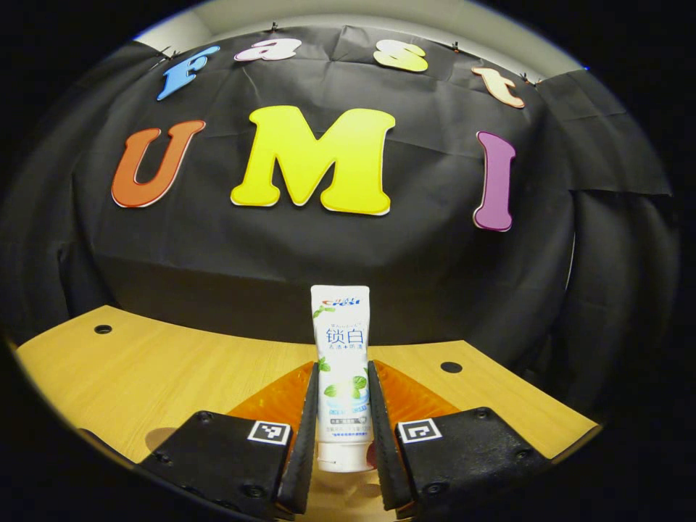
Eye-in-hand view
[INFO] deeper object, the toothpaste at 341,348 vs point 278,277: point 278,277
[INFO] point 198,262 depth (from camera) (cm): 41.3
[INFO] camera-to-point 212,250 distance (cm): 41.7
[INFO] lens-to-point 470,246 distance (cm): 48.7
